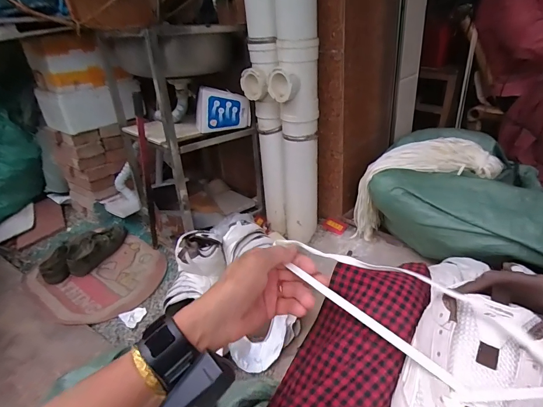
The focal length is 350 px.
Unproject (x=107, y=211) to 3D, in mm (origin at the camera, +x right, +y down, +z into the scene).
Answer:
(-702, 37, 1521)

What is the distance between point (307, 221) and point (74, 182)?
106.2cm

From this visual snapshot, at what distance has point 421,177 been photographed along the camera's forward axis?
0.885 meters

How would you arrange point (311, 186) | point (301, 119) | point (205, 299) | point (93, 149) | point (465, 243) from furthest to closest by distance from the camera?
point (93, 149), point (311, 186), point (301, 119), point (465, 243), point (205, 299)

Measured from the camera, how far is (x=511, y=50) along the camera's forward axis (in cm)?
100.1

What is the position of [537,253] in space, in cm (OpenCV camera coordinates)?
(62.4, 11.7, 77.6)

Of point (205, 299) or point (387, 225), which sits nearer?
point (205, 299)

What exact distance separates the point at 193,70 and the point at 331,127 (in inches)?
18.47

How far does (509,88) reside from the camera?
1.122 m

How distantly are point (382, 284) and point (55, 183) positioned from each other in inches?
73.58

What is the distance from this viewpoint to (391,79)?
110.1 centimetres

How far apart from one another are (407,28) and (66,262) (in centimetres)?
142.5

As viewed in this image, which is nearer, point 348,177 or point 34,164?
point 348,177

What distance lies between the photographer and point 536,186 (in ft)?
3.303

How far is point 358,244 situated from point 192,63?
2.549 feet

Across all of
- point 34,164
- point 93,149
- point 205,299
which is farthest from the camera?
point 34,164

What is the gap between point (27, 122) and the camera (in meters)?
1.596

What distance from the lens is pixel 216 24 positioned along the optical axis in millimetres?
1069

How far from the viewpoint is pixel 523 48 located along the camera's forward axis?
0.976 m

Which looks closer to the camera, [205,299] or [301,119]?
[205,299]

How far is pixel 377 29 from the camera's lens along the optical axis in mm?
1001

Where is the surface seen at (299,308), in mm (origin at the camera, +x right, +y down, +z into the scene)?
(29, 106, 346)

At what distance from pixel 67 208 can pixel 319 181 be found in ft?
3.987
